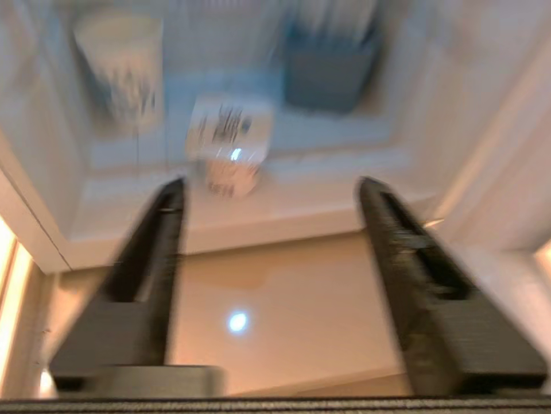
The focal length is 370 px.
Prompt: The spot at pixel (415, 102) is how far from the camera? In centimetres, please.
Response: 34.4

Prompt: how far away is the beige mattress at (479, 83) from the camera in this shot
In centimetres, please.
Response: not in this picture

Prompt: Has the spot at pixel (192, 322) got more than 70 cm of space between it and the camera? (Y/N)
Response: N

